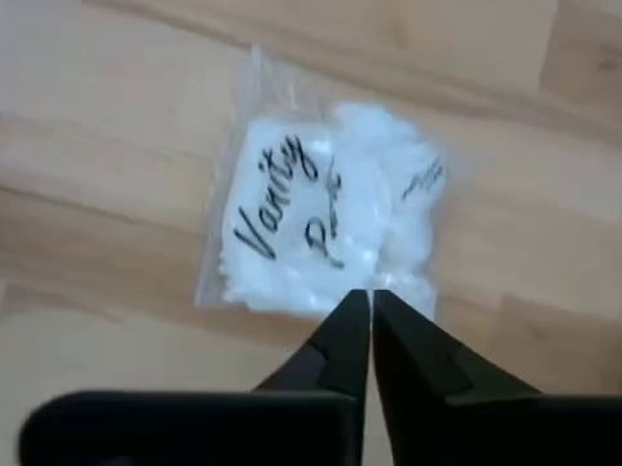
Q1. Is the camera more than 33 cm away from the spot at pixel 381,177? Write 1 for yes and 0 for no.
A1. 0

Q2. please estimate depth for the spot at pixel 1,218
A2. 16.7 cm

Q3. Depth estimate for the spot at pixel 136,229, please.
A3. 16.9 cm

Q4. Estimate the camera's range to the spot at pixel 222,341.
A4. 17.1 cm

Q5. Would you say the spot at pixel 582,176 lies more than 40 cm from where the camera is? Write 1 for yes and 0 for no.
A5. 0

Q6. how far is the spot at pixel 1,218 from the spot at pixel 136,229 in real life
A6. 5.1 cm

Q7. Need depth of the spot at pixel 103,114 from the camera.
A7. 16.9 cm

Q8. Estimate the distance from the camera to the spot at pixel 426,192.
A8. 15.4 cm

